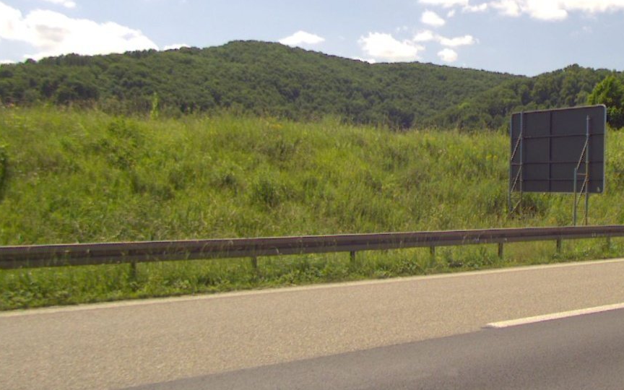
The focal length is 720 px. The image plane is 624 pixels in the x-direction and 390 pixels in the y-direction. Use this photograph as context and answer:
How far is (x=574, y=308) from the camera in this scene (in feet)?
29.4

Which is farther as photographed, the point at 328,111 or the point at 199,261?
the point at 328,111

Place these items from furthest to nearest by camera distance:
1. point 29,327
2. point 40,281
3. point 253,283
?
point 253,283 > point 40,281 > point 29,327

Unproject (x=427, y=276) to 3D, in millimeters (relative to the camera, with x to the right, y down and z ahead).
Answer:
(2136, 1449, 13167)

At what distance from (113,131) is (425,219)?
7.91 metres

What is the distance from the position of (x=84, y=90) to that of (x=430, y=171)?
31.9 feet

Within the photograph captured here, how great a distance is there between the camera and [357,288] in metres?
11.4

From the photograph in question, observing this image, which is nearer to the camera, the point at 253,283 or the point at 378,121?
the point at 253,283

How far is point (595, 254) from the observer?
649 inches

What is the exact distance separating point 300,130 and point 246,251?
9168 mm

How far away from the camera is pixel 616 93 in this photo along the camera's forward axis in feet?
163

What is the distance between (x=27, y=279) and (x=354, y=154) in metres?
11.4

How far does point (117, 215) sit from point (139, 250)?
3361 millimetres

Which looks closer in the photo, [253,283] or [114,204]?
[253,283]

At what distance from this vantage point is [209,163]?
1806 centimetres

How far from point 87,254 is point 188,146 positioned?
7.55 meters

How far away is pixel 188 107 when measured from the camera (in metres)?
21.2

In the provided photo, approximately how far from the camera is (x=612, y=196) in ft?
77.9

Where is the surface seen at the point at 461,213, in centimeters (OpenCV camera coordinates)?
(420, 50, 1972)

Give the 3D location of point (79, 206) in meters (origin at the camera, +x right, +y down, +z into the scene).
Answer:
(-4.40, 0.21, 14.94)

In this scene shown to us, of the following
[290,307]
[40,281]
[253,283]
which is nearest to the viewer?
[290,307]

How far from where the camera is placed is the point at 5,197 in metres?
14.3

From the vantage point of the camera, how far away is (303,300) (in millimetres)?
10350
